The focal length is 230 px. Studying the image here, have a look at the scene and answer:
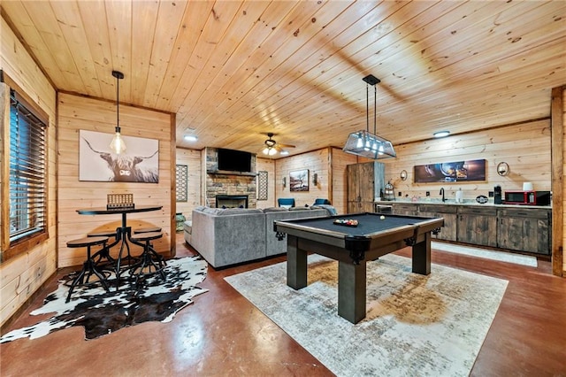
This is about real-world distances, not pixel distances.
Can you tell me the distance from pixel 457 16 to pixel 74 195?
16.2 feet

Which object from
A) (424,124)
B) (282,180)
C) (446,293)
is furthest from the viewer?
(282,180)

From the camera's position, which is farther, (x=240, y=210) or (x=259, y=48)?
(x=240, y=210)

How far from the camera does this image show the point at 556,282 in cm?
291

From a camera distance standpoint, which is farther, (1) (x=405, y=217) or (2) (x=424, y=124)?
(2) (x=424, y=124)

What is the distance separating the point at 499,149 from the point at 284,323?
5823mm

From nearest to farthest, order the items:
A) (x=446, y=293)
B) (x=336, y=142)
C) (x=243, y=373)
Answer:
1. (x=243, y=373)
2. (x=446, y=293)
3. (x=336, y=142)

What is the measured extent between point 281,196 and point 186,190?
12.0 feet

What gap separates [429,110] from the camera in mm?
3881

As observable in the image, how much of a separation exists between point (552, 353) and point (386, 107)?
334 cm

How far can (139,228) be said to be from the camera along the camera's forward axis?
3764 millimetres

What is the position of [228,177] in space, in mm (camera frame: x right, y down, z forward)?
(-1846, -375, 7641)

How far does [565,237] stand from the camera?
308cm

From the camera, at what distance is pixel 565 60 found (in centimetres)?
242

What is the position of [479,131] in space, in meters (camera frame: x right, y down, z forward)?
(4.45, -1.29, 5.10)

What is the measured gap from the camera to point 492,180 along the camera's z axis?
496 cm

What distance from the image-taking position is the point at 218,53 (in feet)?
7.67

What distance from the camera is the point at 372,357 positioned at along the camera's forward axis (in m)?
1.62

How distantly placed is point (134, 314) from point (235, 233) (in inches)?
63.2

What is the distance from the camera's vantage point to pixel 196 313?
7.20ft

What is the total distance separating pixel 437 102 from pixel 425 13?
85.4 inches

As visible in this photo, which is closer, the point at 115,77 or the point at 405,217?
the point at 115,77

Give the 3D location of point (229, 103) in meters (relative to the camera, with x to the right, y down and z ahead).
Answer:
(-0.88, -1.39, 3.69)
